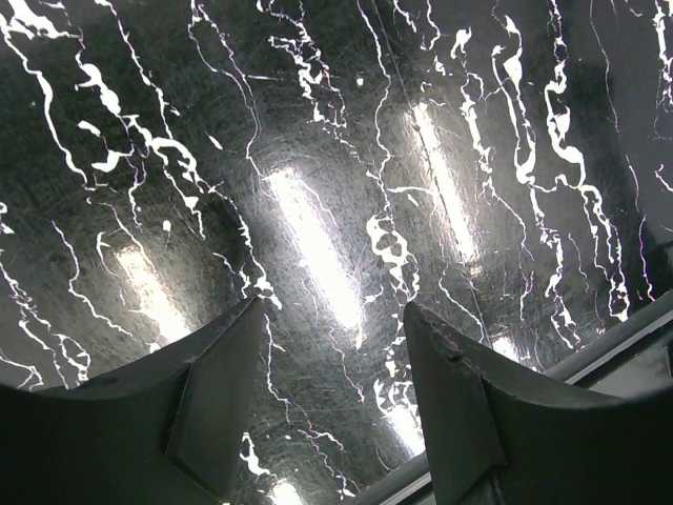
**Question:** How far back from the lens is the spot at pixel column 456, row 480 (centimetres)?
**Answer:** 8.6 cm.

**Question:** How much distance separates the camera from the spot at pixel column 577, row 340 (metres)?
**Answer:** 0.372 m.

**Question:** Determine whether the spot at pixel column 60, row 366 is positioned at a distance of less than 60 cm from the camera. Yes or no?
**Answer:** Yes.

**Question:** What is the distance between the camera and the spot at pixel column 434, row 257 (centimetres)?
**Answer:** 31.2 cm.

